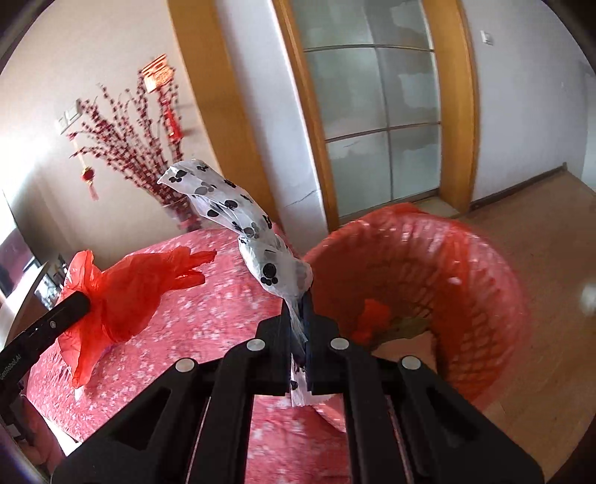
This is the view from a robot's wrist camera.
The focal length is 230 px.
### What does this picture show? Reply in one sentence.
A black gripper holds a white plastic bag with a black print near a red-lined basket, beside a table with a shiny red cover.

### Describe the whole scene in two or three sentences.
In a room with pale walls and wood-trimmed doorways, a black gripper holds a twisted white plastic bag with a black print next to a basket lined with red plastic. To the left, another black arm holds a crumpled red plastic bag over a table with a shiny, patterned red cover. Branches with red berries and hanging red ornaments stand against the wall, and a door with frosted glass panes is in the background.

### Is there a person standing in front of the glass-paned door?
No, nobody is there.

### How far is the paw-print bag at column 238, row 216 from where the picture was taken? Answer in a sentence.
The camera is 10.7cm from the paw-print bag at column 238, row 216.

